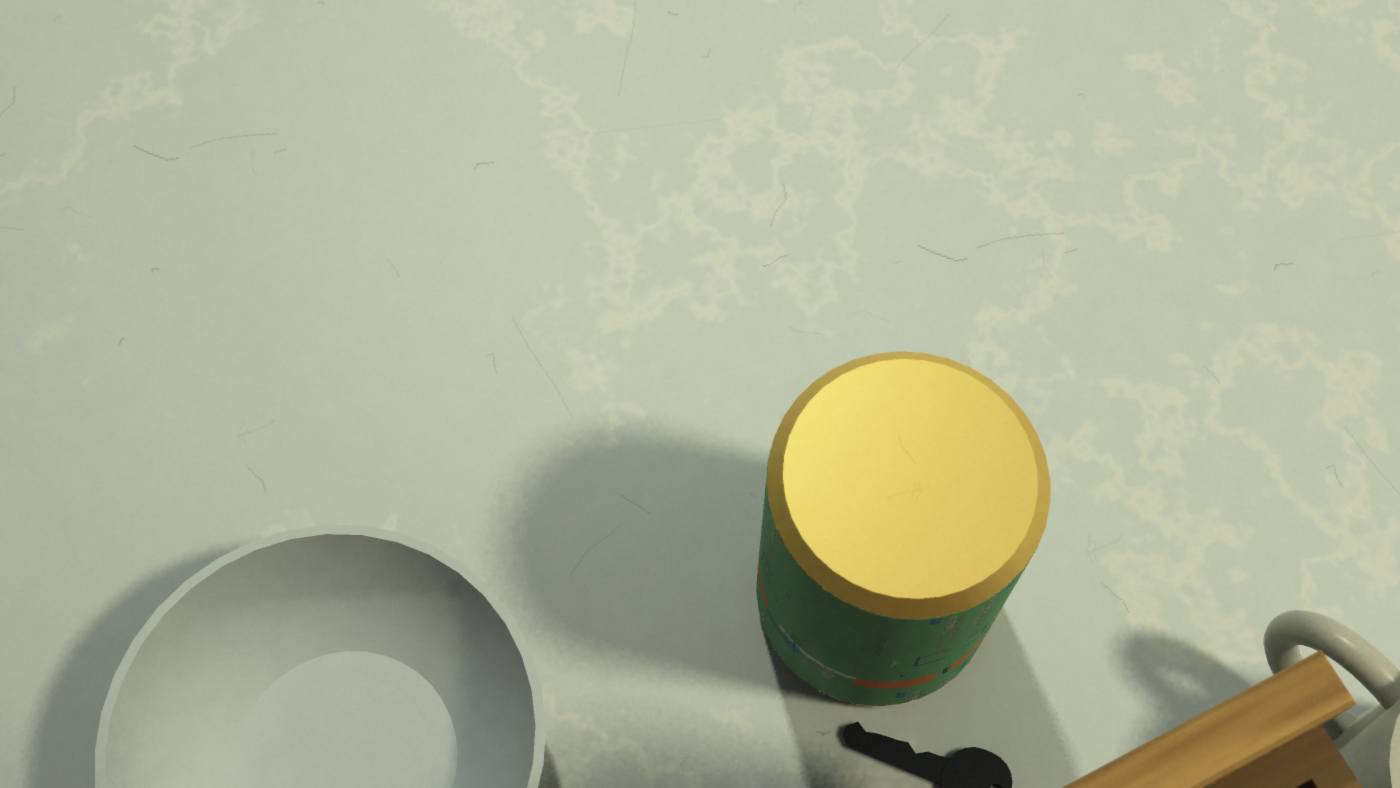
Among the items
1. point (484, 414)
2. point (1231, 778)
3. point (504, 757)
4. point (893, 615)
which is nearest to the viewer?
point (1231, 778)

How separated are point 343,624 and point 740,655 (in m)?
0.124

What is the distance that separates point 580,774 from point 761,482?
0.110 m

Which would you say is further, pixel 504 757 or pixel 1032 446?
pixel 504 757

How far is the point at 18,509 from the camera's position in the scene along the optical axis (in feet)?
1.822

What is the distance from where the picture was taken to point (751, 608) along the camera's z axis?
1.777 feet

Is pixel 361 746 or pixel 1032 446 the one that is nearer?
pixel 1032 446

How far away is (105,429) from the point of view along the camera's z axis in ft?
1.857

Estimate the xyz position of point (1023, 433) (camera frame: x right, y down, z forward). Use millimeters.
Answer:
(85, 10, 446)

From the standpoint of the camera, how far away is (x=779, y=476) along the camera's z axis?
1.453 feet

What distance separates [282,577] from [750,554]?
146mm

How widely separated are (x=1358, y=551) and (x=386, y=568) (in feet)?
1.011

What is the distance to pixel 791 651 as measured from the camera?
511 mm

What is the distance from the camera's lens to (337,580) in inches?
20.61

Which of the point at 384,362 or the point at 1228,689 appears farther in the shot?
the point at 384,362

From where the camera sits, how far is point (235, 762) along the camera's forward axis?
519 millimetres

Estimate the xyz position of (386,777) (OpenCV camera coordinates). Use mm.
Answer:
(-95, 116, 518)

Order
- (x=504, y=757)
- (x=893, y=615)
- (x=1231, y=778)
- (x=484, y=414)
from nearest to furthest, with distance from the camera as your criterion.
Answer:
(x=1231, y=778) < (x=893, y=615) < (x=504, y=757) < (x=484, y=414)

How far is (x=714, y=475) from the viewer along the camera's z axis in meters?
0.559

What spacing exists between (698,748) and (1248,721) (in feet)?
0.748

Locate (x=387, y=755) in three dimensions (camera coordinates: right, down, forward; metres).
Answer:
(-0.095, 0.110, 0.520)

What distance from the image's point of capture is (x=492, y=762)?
50.9 cm
